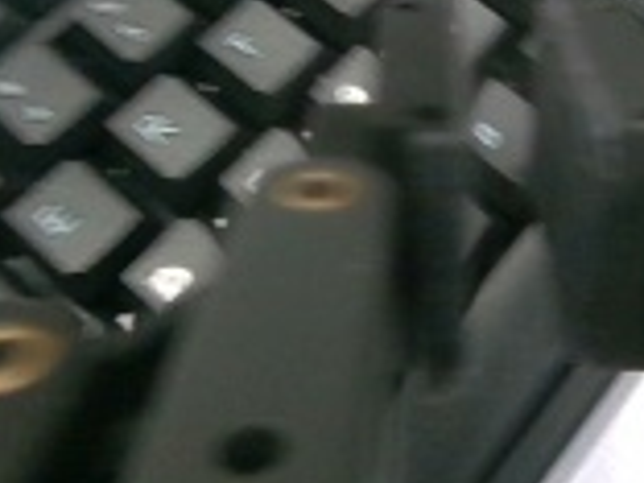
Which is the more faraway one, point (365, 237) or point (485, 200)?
That would be point (485, 200).
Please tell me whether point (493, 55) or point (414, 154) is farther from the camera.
Point (493, 55).
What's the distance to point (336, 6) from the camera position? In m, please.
The depth is 0.140 m.
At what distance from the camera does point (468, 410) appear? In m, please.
I'd say 0.122 m.
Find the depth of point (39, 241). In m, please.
Depth: 0.130 m.
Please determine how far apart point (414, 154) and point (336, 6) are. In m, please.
Roughly 0.066 m in a straight line.
